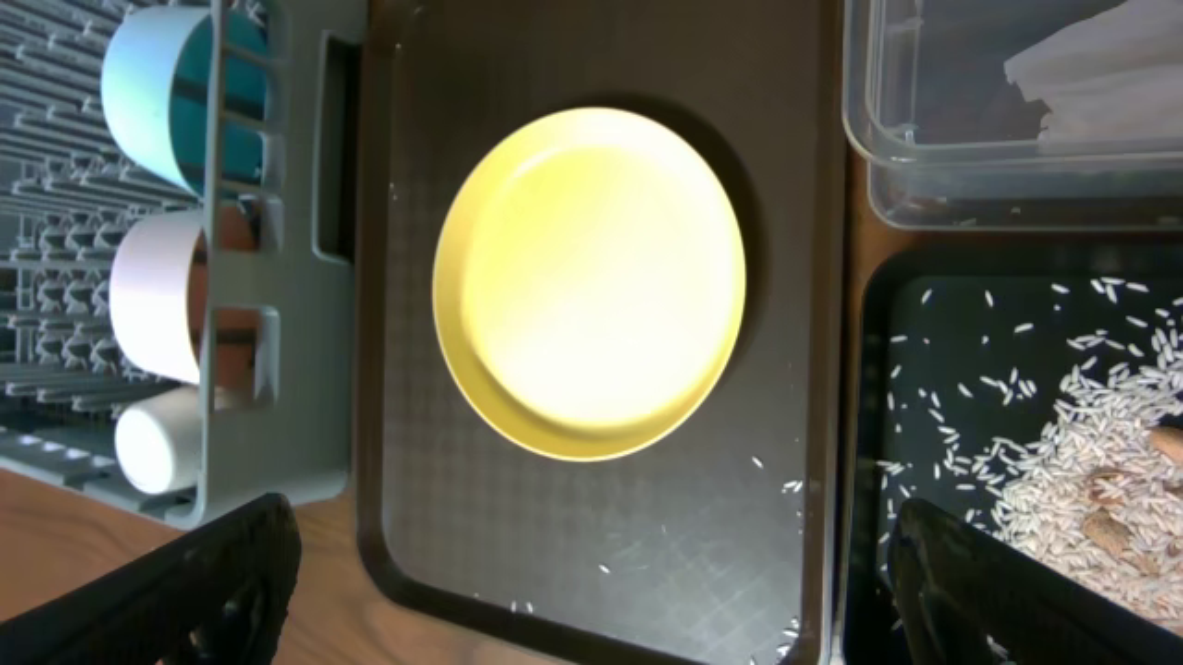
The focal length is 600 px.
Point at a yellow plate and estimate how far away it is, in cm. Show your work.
Location: (588, 283)
Edge pixels: (588, 109), (588, 460)
Size in pixels = 460 - 109 = 351 px
Physical size ≈ 19.2 cm
Depth = focal length · physical size / size in pixels = 600 · 19.2 / 351 = 32.8 cm
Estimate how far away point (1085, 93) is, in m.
0.215
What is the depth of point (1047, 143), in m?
0.189
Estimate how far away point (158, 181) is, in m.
0.506
